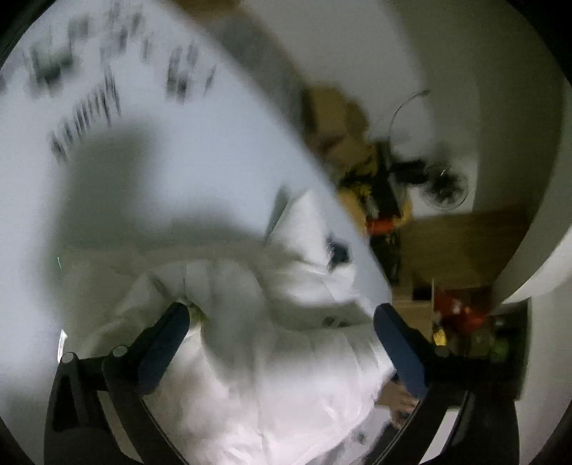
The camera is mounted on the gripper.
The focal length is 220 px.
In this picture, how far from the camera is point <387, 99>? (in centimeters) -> It's roughly 119.1 centimeters from the lens.
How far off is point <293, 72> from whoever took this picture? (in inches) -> 45.8 inches from the camera.
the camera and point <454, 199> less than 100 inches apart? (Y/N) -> Y
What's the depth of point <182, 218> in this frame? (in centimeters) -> Close to 18.4 centimeters.
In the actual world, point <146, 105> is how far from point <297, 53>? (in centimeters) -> I get 145.1 centimeters.
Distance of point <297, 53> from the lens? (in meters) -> Maybe 1.056 meters.
